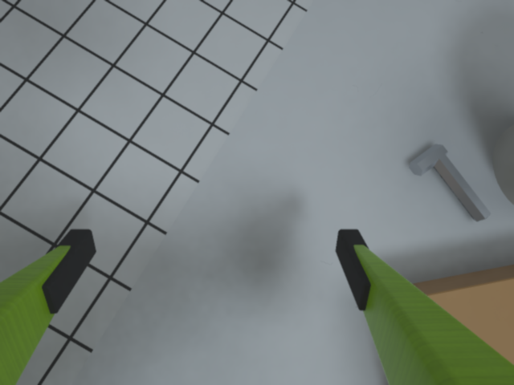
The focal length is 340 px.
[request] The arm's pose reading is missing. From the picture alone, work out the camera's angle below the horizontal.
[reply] 77 degrees
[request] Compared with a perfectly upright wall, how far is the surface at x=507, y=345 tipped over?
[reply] 90 degrees
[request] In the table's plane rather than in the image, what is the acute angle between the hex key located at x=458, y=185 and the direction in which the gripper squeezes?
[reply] 55 degrees
